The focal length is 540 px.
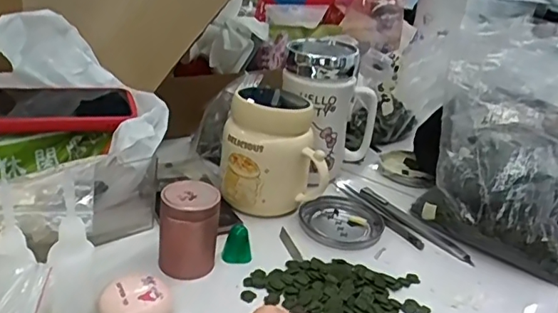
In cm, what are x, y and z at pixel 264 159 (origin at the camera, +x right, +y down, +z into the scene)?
(-1.3, 0.3, 47.9)

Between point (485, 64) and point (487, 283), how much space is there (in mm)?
216

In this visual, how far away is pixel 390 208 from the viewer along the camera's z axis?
544 millimetres

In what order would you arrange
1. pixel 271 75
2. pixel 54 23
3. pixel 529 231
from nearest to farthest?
pixel 529 231, pixel 54 23, pixel 271 75

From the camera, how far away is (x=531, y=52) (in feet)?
1.70

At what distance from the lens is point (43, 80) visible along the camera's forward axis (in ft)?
1.67

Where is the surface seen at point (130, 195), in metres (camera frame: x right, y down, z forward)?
(-0.124, 0.032, 0.449)

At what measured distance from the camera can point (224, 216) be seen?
49.3cm

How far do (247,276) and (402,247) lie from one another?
152mm

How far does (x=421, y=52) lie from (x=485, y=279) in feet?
1.46

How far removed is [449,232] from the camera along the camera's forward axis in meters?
0.51

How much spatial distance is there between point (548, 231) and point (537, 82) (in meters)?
0.15

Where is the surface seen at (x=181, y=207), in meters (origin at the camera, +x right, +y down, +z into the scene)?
(-0.072, 0.038, 0.397)

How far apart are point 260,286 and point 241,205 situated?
104 mm

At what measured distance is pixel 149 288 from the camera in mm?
370

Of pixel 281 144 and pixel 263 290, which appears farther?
pixel 281 144

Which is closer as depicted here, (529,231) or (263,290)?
(263,290)

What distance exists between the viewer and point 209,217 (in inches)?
15.92

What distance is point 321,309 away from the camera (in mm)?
403

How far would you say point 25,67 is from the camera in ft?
1.63

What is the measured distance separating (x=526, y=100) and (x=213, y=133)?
0.33 metres

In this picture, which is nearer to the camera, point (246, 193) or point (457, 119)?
point (246, 193)

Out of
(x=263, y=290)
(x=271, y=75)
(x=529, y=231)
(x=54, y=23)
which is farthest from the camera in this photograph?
(x=271, y=75)
